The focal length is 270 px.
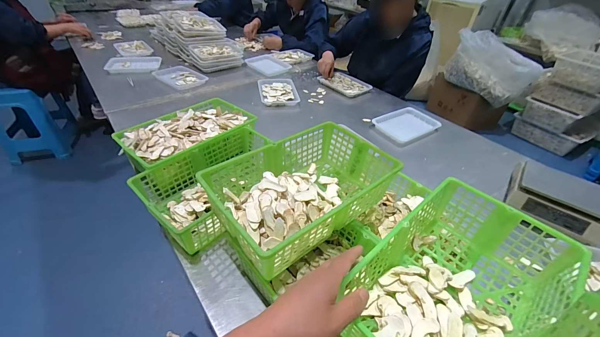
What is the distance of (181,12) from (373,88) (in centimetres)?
115.4

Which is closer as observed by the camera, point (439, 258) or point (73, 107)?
point (439, 258)

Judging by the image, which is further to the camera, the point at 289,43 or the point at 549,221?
the point at 289,43

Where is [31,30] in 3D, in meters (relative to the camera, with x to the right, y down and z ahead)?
(-1.470, -0.755, 1.480)

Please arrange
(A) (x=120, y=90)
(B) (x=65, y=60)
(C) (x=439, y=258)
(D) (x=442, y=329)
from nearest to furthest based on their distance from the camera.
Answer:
1. (D) (x=442, y=329)
2. (C) (x=439, y=258)
3. (A) (x=120, y=90)
4. (B) (x=65, y=60)

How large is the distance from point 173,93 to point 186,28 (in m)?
0.41

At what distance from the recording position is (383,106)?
3.954 ft

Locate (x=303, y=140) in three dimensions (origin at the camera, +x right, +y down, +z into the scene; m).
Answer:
(0.008, -0.062, 0.612)

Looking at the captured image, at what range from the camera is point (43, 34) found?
4.910ft

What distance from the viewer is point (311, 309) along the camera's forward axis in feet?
0.88

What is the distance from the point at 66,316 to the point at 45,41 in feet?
4.86

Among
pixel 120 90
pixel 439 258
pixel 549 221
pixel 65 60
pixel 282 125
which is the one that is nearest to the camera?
pixel 439 258

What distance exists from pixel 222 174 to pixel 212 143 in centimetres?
25.4

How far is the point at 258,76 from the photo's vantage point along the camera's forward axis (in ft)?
4.53

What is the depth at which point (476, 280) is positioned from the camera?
1.474 ft

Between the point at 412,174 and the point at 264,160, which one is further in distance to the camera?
the point at 412,174

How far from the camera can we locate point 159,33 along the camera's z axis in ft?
5.34

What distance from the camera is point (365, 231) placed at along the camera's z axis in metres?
0.53

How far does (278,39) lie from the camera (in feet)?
5.64

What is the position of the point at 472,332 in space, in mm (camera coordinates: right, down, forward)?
(237, 226, 373)

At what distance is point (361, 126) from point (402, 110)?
0.23 meters

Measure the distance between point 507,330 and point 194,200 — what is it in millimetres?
621

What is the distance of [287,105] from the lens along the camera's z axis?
1151 millimetres
